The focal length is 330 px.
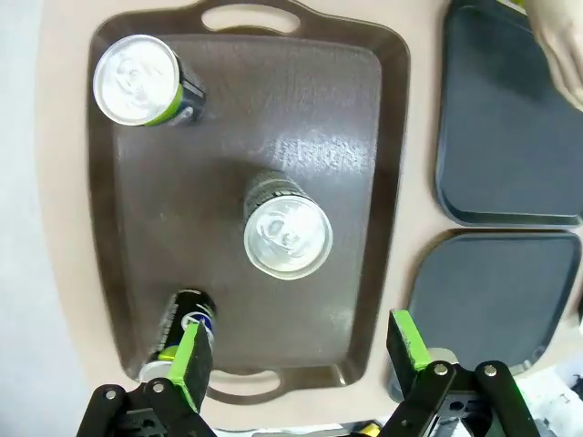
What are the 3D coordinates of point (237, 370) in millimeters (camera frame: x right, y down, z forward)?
(-63, 173, 360)

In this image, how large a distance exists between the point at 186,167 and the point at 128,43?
0.14 m

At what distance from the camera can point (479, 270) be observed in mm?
363

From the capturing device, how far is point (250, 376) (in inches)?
14.33

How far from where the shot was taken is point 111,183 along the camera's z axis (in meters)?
0.28

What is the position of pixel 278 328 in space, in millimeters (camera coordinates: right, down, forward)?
(-14, 115, 348)

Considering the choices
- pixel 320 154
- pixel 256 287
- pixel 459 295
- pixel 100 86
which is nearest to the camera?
pixel 100 86

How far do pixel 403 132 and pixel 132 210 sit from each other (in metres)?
0.26

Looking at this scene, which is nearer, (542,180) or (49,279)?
(49,279)

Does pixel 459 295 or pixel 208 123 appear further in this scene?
pixel 459 295

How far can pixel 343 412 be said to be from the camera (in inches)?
16.15

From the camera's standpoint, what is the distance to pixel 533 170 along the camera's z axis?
332mm

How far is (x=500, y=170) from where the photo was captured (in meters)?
0.33

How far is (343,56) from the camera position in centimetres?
27.3

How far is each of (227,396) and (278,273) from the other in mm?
234

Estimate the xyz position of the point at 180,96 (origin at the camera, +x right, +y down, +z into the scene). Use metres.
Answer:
(-0.064, -0.073, 0.176)

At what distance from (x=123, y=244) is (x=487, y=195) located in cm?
39.8

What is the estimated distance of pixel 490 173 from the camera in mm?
326

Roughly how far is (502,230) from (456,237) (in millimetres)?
78

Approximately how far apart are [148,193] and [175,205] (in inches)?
1.14

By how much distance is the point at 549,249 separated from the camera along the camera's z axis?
374 millimetres

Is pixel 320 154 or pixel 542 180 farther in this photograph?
pixel 542 180

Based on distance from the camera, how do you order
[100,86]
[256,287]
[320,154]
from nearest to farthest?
[100,86], [320,154], [256,287]
